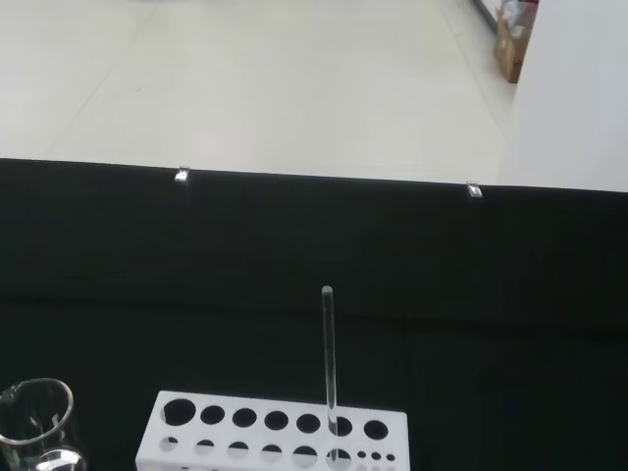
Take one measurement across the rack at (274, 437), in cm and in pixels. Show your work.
Actual size ≈ 22.7 cm
Opposite edges: (145, 430), (407, 430)
Size in pixels = 407 - 145 = 262 px
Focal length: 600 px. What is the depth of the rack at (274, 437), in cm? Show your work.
Depth = focal length × actual size / size in pixels = 600 × 22.7 / 262 = 52.0 cm
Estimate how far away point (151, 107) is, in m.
2.658
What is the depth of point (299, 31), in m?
3.550
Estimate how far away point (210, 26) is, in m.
3.544
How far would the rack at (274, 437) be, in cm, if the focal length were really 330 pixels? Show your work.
Depth = focal length × actual size / size in pixels = 330 × 22.7 / 262 = 28.6 cm
